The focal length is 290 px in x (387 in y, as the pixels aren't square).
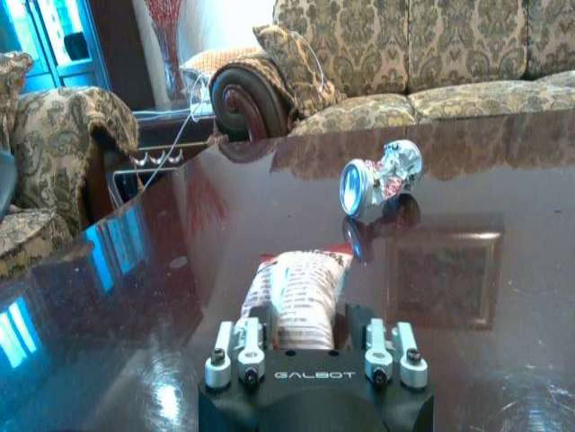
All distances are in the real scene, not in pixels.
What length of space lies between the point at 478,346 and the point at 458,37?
159.7cm

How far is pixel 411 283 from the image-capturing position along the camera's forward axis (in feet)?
0.805

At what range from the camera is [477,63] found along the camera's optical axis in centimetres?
141.3

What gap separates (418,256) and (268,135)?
1.004 meters

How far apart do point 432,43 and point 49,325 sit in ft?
5.520

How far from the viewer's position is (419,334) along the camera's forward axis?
20.4cm

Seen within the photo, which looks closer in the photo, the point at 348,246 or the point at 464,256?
the point at 464,256

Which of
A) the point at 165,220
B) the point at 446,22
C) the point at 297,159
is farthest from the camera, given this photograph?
the point at 446,22

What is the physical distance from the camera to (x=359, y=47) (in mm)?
1543

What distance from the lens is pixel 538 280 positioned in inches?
8.89

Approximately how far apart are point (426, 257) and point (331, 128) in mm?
906

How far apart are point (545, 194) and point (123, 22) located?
2480 millimetres

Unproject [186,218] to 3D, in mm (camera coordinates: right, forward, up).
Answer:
(-155, 434, 1)

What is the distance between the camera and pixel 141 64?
2198mm

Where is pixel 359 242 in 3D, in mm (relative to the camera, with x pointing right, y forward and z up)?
(74, 313, -19)

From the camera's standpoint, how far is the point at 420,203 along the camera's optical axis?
361mm

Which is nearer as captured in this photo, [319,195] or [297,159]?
[319,195]

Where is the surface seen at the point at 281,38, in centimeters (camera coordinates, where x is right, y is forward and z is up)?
(-3.9, 128.2, 59.4)

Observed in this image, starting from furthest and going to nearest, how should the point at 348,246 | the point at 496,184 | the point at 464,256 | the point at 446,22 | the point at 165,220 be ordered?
1. the point at 446,22
2. the point at 165,220
3. the point at 496,184
4. the point at 348,246
5. the point at 464,256

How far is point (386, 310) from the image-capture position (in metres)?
0.227

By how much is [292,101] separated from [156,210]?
87.6 centimetres

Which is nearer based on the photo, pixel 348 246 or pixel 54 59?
pixel 348 246

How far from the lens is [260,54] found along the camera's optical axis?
129.5cm
